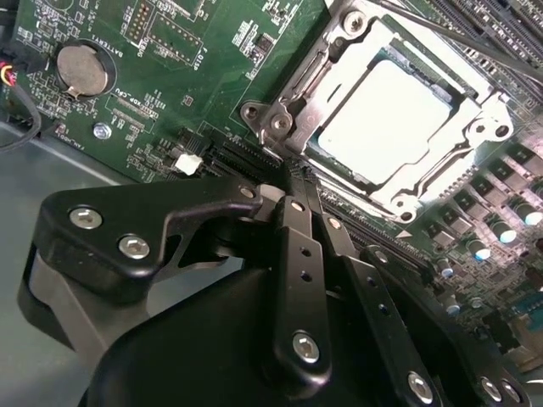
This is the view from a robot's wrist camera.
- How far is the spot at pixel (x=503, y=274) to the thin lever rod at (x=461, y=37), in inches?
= 5.4
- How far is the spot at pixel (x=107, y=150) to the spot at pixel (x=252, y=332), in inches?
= 5.0
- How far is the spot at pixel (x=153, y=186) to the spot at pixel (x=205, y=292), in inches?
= 1.3
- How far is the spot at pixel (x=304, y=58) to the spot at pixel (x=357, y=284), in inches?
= 3.5
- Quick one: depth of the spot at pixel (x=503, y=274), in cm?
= 19.1
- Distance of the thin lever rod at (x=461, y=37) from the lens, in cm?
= 12.5
